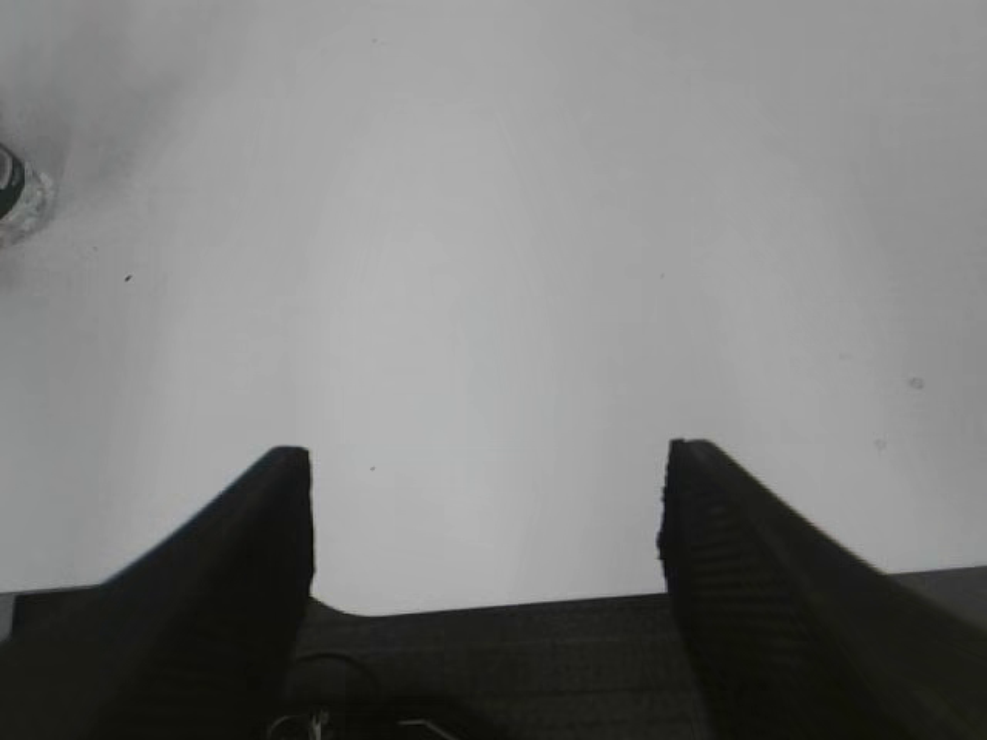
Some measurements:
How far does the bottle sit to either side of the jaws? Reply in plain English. Measured sideways from the fingers, the position of the bottle is 10in to the left.
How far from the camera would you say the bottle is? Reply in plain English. The picture puts the bottle at a depth of 16in.
